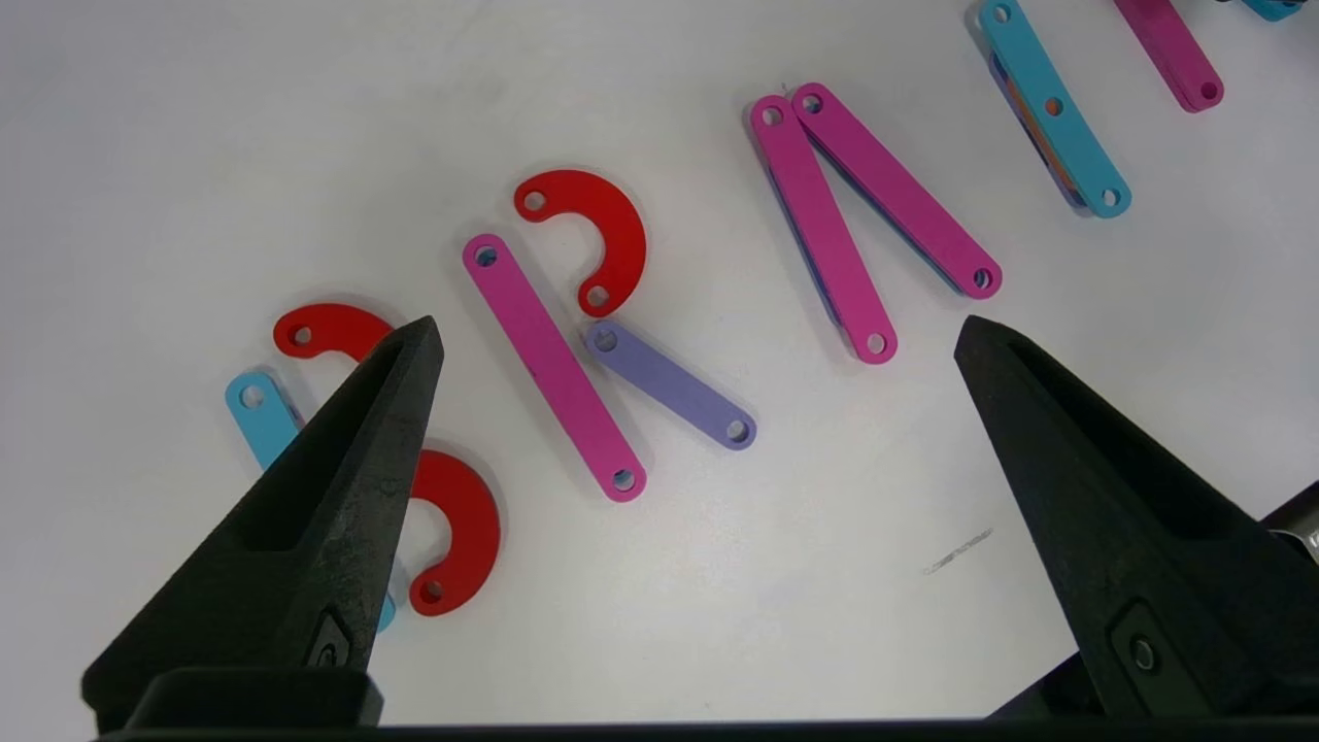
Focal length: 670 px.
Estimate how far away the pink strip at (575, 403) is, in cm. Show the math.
Actual size: about 13.1 cm
Edges: (473, 238), (633, 498)
Size in pixels = sqrt((633 - 473)^2 + (498 - 238)^2) = 305 px
Distance = focal length * actual size / size in pixels = 670 * 13.1 / 305 = 28.8 cm
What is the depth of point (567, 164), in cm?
29.9
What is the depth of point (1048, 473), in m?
0.096
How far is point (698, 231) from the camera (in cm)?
30.4
